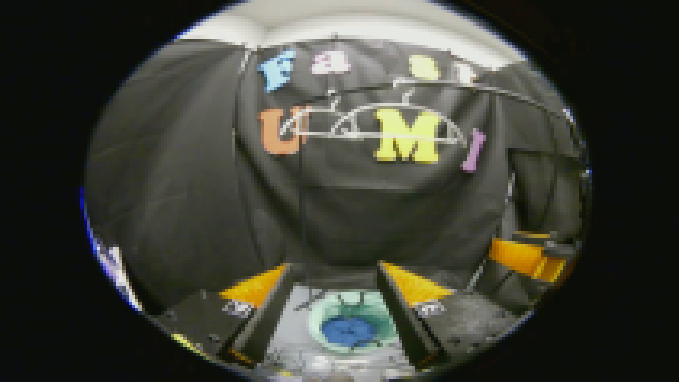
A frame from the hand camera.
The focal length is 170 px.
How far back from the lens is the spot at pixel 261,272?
The spot at pixel 261,272 appears at a camera distance of 103.0 centimeters.

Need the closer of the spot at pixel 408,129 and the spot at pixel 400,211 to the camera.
Between the spot at pixel 408,129 and the spot at pixel 400,211, the one more in the foreground is the spot at pixel 408,129.

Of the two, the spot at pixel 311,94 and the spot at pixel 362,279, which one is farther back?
Measured from the camera, the farther of the spot at pixel 311,94 and the spot at pixel 362,279 is the spot at pixel 362,279.

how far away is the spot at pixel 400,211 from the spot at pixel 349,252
The vector from the spot at pixel 349,252 to the spot at pixel 400,211 has a length of 40.9 centimeters.

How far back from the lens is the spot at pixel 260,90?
The z-distance from the camera to the spot at pixel 260,90 is 71.8 centimeters.

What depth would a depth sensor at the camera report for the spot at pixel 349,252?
The spot at pixel 349,252 lies at roughly 96.5 centimeters from the camera.

